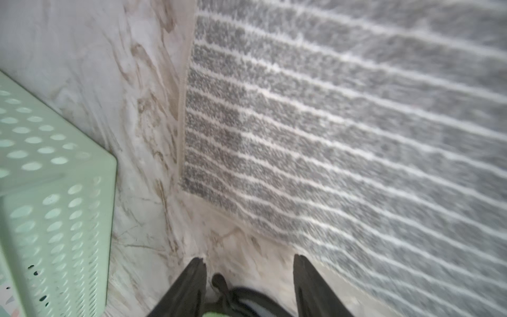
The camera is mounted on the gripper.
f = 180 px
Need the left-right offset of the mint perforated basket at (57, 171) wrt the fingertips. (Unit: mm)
Left 140 millimetres
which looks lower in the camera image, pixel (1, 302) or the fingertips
Pixel (1, 302)
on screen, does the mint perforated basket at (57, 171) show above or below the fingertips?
Above
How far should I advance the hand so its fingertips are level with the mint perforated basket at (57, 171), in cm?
5.0 centimetres
